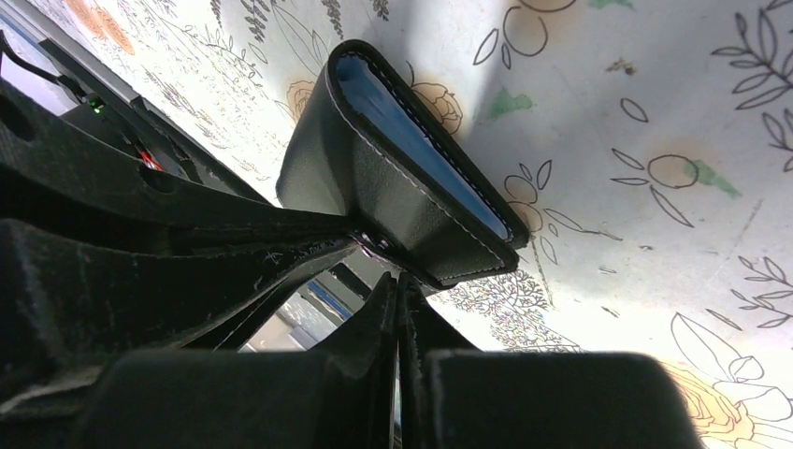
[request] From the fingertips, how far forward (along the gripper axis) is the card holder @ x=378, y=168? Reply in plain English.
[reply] Looks like 0.2 inches.
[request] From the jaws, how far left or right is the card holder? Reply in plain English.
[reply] Maybe 0.2 inches to the left.
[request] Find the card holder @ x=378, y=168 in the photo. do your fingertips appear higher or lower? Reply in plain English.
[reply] In the photo, the fingertips appear lower than the card holder @ x=378, y=168.
